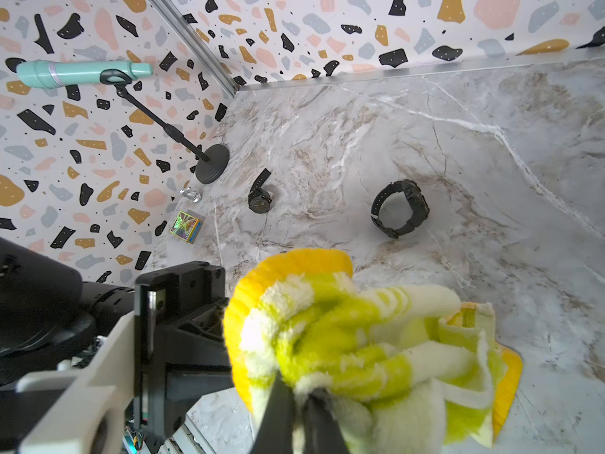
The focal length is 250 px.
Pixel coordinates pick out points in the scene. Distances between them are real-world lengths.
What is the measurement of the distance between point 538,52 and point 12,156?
99.8 cm

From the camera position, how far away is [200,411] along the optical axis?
44.2cm

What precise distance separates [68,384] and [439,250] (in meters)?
0.39

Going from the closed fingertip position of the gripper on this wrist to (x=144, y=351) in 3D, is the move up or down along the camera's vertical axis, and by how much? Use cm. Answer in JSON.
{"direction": "down", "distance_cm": 2.7}

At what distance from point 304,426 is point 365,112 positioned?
1.757 feet

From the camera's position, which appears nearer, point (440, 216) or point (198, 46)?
point (440, 216)

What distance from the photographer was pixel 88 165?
2.014 feet

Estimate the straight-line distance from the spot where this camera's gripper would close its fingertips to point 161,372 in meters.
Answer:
0.12

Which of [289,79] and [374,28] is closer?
[374,28]

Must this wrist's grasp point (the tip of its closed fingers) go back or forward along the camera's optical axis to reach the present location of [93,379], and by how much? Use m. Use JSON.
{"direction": "forward", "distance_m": 0.024}

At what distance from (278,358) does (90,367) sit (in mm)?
106

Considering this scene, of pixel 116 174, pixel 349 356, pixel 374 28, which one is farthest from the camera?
pixel 116 174

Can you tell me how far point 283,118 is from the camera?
2.090 feet

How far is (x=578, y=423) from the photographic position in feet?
0.80

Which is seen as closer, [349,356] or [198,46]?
[349,356]

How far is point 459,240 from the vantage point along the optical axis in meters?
0.35

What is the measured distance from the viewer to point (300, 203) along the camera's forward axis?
50.8 centimetres

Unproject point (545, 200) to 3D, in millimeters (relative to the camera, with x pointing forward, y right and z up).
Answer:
(321, 304, 31)

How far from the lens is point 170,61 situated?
0.70 m

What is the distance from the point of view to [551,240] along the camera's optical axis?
11.96 inches

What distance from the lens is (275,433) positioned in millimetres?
63

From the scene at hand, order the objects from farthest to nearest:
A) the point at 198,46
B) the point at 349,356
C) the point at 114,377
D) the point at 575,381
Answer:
the point at 198,46 > the point at 575,381 > the point at 114,377 > the point at 349,356

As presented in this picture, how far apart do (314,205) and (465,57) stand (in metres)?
0.37

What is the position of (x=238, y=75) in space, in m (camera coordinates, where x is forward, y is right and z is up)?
(0.791, -0.200, 0.444)

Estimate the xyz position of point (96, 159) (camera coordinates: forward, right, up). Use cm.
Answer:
(62.2, -51.3, 15.6)

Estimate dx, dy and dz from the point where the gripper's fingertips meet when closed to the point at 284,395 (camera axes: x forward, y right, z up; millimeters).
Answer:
(-21, -4, 4)

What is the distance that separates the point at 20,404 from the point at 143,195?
72.3cm
